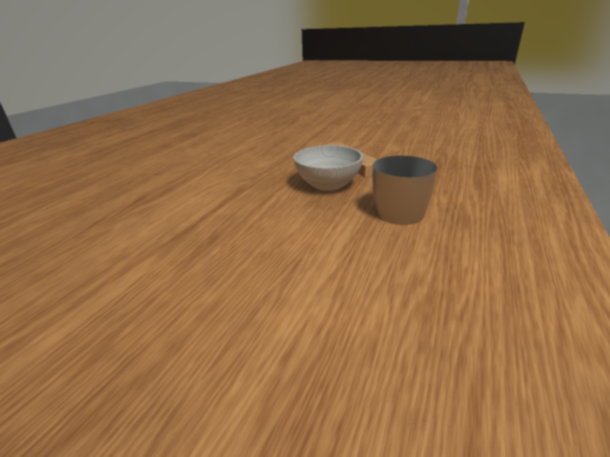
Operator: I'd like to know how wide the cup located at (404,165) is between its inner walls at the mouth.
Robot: 6.1 cm.
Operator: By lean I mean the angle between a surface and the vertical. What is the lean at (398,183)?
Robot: 2°.
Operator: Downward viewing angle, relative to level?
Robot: 30°.
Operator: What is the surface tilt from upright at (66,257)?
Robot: 90°.
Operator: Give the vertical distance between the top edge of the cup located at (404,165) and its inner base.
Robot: 4.6 cm.
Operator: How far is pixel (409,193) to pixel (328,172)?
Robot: 10.0 cm.
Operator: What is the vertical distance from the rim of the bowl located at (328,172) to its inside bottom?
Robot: 3.3 cm.
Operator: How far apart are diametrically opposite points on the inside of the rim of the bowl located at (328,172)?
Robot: 7.9 cm.
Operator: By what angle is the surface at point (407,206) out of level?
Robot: 83°.
